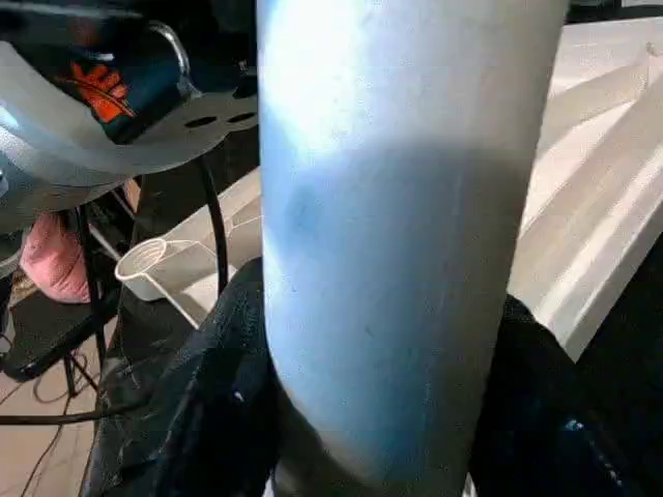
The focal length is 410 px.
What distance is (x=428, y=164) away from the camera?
5.6cm

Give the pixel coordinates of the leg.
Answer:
(394,260)

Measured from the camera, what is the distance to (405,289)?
0.062 m

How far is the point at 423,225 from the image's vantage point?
0.058 metres

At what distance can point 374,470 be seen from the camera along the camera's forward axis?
74mm

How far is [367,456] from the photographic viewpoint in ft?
0.240

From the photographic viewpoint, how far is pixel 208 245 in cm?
42.7
